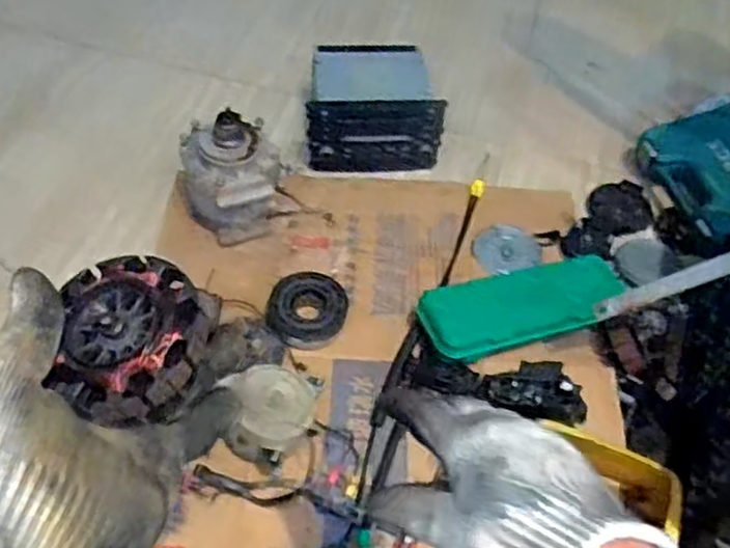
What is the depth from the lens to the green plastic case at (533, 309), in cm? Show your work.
Edge pixels: (424, 331), (626, 284)
Real size parallel to the image plane ≈ 27.6 cm
Size in the image = √((626 - 424)² + (331 - 284)²) = 207 px
Focal length ≈ 750 px
Depth = focal length · real size / size in the image = 750 · 27.6 / 207 = 100.0 cm
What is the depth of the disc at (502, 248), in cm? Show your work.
Edge pixels: (471, 247), (542, 247)
Real size parallel to the image plane ≈ 10.3 cm
Size in the image = 542 - 471 = 71 px
Depth = focal length · real size / size in the image = 750 · 10.3 / 71 = 108.8 cm
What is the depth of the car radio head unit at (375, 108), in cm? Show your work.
Edge pixels: (305, 106), (447, 106)
Real size parallel to the image plane ≈ 22.9 cm
Size in the image = 447 - 305 = 142 px
Depth = focal length · real size / size in the image = 750 · 22.9 / 142 = 121.0 cm
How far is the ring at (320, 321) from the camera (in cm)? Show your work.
Edge pixels: (265, 310), (348, 310)
Real size parallel to the image plane ≈ 11.0 cm
Size in the image = 348 - 265 = 83 px
Depth = focal length · real size / size in the image = 750 · 11.0 / 83 = 99.4 cm
